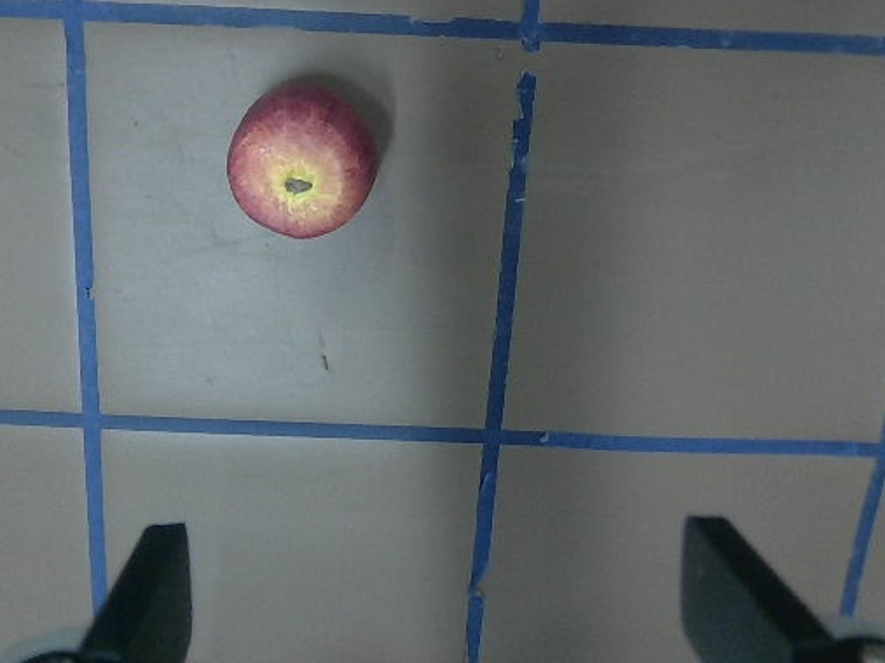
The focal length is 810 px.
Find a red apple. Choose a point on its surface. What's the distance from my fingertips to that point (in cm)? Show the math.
Where the fingertips would meet: at (430, 537), depth ≈ 16.0 cm
Red apple: at (302, 157), depth ≈ 38.0 cm
Ahead = object depth - fingertip depth = 38.0 - 16.0 = 22.0 cm
Right of the fingertips ≈ -4.3 cm
Down from the fingertips ≈ -10.0 cm
Distance = √(ahead² + right² + down²) = √(22.0² + (-4.3)² + (-10.0)²) = 24.5 cm
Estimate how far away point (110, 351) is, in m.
0.476
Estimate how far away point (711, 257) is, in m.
0.458
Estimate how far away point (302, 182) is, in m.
0.384
